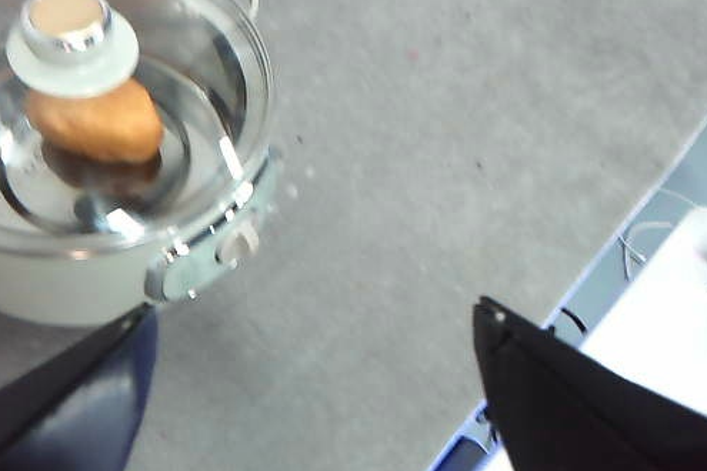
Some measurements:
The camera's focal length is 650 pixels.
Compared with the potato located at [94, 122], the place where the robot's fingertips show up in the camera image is lower.
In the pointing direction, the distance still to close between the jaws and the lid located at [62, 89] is 24 centimeters.
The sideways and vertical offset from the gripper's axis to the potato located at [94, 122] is 14 centimeters left and 3 centimeters down.
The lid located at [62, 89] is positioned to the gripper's left.
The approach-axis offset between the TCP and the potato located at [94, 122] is 29 centimeters.
